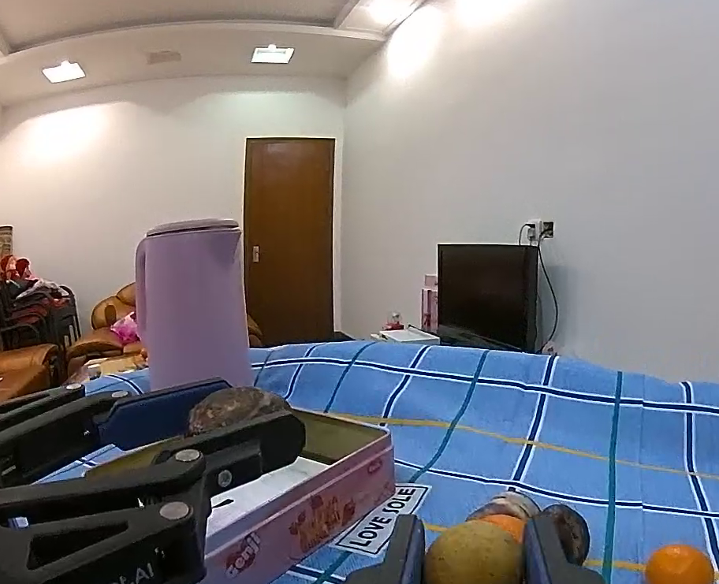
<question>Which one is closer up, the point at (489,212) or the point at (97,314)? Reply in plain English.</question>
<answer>Between the point at (489,212) and the point at (97,314), the lens is nearest to the point at (489,212).</answer>
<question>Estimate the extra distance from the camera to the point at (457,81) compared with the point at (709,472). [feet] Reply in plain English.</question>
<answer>Taking the point at (709,472) as the reference, the point at (457,81) is farther away by 7.5 feet.</answer>
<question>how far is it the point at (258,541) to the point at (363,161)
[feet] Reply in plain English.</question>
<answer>The point at (363,161) lies at a distance from the point at (258,541) of about 13.3 feet.</answer>
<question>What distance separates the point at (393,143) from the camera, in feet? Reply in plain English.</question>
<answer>The camera is separated from the point at (393,143) by 11.4 feet.</answer>
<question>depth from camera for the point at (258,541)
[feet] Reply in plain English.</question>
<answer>From the look of it, the point at (258,541) is 0.8 feet from the camera.</answer>
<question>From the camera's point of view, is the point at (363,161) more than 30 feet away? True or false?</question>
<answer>false</answer>
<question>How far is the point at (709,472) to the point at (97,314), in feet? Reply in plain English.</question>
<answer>A string stretched from the point at (709,472) to the point at (97,314) would measure 13.8 feet.</answer>
